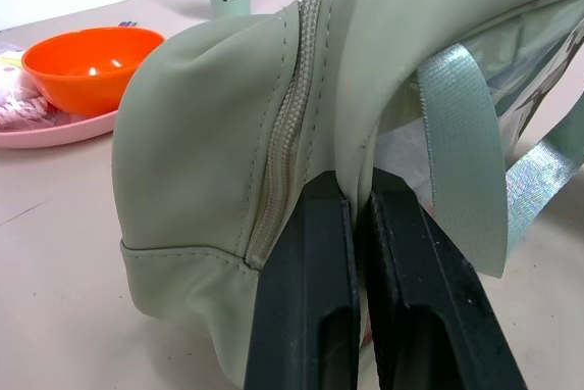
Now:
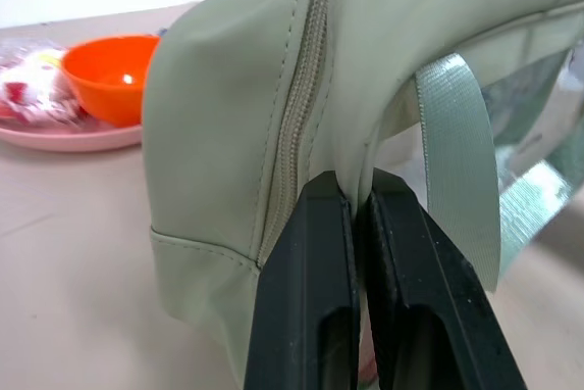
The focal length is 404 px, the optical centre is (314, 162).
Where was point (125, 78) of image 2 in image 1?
[91, 70]
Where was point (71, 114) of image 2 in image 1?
[41, 111]
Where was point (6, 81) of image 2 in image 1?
out of view
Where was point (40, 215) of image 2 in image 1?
[22, 210]
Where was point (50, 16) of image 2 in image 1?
[6, 20]
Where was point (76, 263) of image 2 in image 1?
[64, 249]
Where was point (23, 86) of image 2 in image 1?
out of view
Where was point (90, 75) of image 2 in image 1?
[54, 71]
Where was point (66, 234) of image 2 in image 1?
[51, 224]
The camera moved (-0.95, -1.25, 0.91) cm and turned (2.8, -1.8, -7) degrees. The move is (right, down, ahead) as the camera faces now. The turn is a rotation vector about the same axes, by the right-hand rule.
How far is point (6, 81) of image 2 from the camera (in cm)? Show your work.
In image 1: out of view, so can't triangulate
Depth by eye ≈ 30.5 cm
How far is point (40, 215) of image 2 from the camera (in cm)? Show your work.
In image 1: (22, 210)
Lens distortion: small
With the camera's turn undone = (22, 210) rotated by (-2.8, 1.8, 7) degrees = (35, 194)
Shift in y = 194 − 215 = -21 px
Pixels from centre = 194 − 162 = 32 px
Depth = (focal length × move down − pixels from centre × move ahead) / shift = (404 × (-1.25) − 32 × 0.91) / (-21) = (-505 − 29.12) / (-21) = -534.12 / (-21) = 25.4 cm
